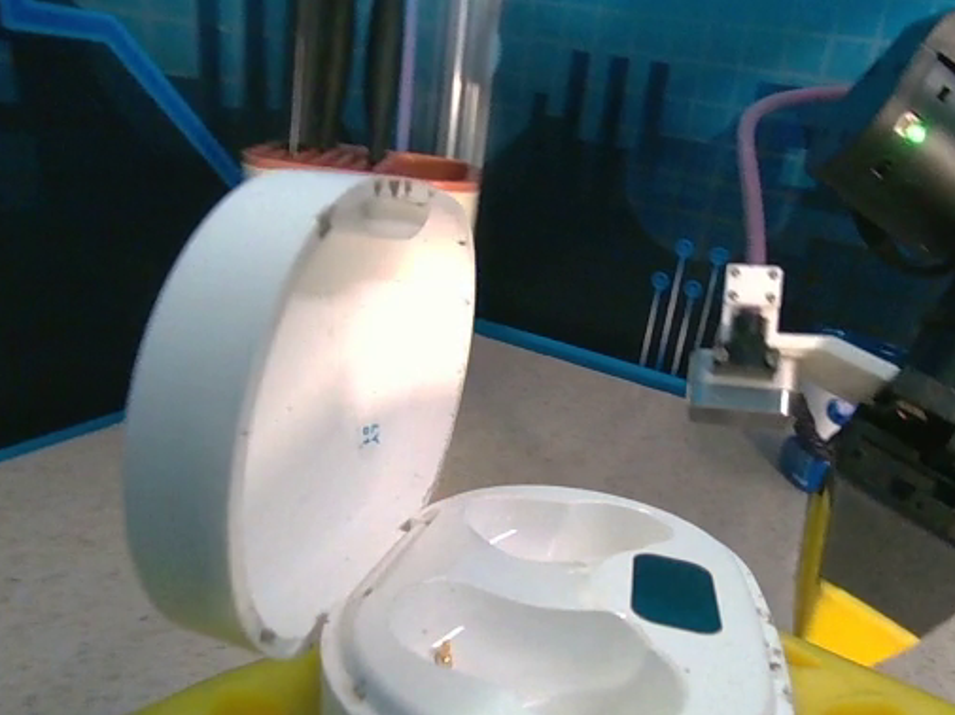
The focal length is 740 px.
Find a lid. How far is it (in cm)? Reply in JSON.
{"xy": [299, 371], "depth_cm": 6.6}
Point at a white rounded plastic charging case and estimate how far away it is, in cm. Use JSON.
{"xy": [553, 661], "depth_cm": 5.7}
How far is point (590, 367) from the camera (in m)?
0.820
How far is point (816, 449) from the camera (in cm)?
55.2
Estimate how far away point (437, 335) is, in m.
0.088
